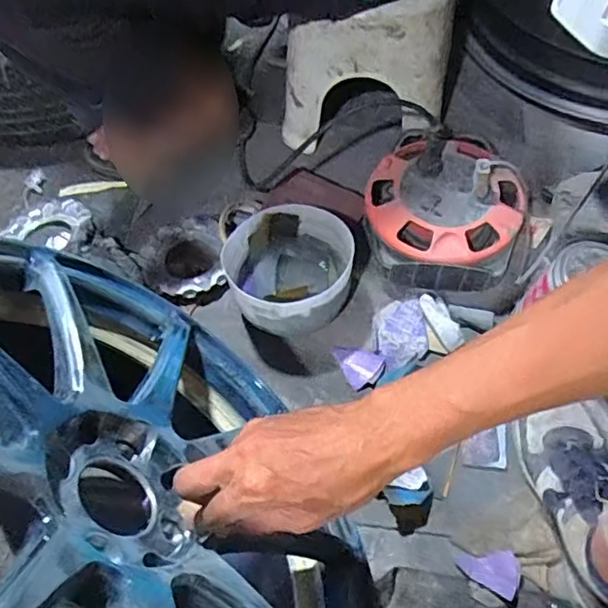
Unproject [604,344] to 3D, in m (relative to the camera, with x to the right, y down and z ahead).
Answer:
(0.161, 0.022, 0.316)

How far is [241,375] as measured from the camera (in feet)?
1.930

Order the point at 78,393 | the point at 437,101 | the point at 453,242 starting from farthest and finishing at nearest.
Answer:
the point at 437,101
the point at 453,242
the point at 78,393

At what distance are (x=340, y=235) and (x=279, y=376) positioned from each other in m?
0.194

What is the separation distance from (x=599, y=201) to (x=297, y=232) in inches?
14.59

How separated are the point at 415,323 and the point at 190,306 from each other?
29.6cm

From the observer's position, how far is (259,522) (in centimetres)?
38.0

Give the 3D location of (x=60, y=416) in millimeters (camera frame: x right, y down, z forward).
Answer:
(-162, 75, 393)

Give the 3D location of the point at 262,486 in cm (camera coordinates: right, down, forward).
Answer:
(-2.5, 11.0, 35.4)

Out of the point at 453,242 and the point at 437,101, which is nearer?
the point at 453,242

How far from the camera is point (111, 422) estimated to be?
0.438m

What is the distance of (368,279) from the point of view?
0.791 meters

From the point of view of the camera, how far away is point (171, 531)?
43.1 centimetres

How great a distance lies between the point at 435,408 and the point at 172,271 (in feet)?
1.744

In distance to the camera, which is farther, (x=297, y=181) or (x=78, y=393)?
(x=297, y=181)

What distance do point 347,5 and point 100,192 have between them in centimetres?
43.9

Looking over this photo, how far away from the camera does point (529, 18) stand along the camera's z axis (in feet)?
2.828

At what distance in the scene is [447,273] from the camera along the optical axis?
731 mm

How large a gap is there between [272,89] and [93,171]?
0.982 ft

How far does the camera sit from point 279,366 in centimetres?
75.2

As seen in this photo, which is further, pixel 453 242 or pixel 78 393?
pixel 453 242

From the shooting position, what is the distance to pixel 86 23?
0.633 meters

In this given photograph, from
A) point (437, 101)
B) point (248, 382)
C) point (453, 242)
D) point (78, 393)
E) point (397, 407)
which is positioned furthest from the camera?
point (437, 101)
